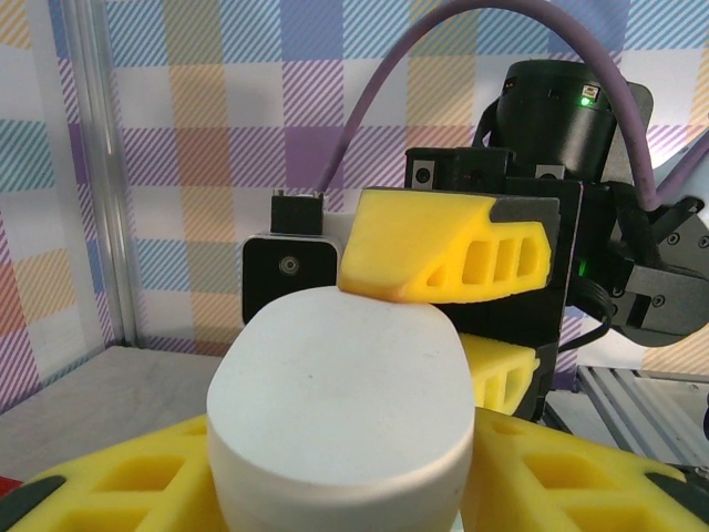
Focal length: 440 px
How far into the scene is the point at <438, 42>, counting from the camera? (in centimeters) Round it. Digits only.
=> 57
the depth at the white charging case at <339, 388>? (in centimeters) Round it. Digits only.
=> 6
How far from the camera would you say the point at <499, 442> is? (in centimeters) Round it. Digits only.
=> 7
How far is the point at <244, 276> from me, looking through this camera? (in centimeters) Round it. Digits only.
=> 18
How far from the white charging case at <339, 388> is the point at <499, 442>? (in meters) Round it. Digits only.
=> 0.03
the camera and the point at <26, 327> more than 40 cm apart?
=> yes
